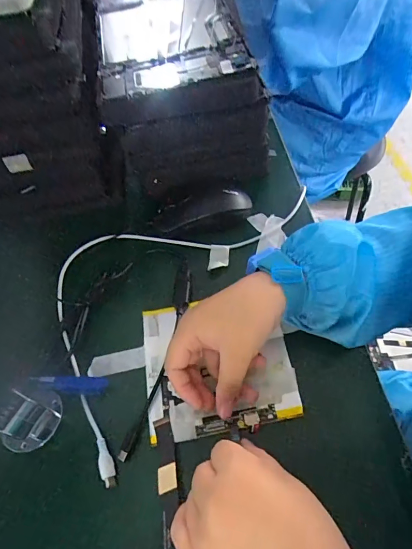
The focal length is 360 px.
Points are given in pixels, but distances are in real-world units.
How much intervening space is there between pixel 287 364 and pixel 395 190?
1371mm

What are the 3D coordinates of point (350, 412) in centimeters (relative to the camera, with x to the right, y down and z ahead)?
(12.4, 11.8, 30.4)

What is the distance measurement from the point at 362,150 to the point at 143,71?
55.1 cm

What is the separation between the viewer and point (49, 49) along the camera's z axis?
0.32m

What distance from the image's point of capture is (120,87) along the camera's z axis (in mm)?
347

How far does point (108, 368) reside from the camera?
337 mm

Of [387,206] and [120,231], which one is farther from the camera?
[387,206]

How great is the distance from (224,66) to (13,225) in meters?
0.30

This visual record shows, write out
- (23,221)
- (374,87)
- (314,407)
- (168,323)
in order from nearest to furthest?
(314,407) < (168,323) < (23,221) < (374,87)

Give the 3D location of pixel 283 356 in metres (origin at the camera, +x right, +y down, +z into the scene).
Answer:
(0.070, 0.074, 0.318)

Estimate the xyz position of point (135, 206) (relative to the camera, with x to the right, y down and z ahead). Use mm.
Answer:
(-85, -82, 442)

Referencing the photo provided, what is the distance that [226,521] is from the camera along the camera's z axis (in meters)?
0.19

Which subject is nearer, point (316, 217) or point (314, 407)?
point (314, 407)

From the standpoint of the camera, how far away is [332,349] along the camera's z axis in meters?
0.32

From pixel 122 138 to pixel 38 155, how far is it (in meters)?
0.09

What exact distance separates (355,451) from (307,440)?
0.04m

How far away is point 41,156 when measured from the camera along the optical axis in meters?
0.39

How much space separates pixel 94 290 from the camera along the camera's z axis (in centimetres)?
38.0

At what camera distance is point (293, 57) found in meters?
0.53

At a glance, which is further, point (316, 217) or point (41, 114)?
point (316, 217)

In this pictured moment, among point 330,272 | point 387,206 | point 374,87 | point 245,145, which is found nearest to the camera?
point 330,272

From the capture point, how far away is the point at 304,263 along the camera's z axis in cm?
28.5

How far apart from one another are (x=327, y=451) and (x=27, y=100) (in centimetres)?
41.4
